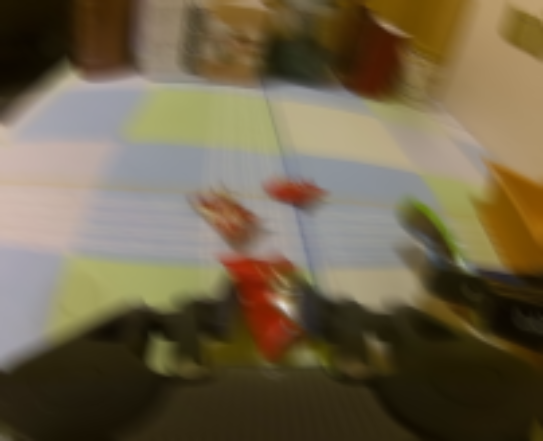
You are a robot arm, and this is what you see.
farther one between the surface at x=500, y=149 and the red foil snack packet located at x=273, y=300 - the surface at x=500, y=149
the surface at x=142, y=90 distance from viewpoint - 34.4 cm
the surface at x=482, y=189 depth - 34.2 cm
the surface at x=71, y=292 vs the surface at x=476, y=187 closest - the surface at x=71, y=292
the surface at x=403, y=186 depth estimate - 29.6 cm
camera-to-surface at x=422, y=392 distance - 4.8 cm
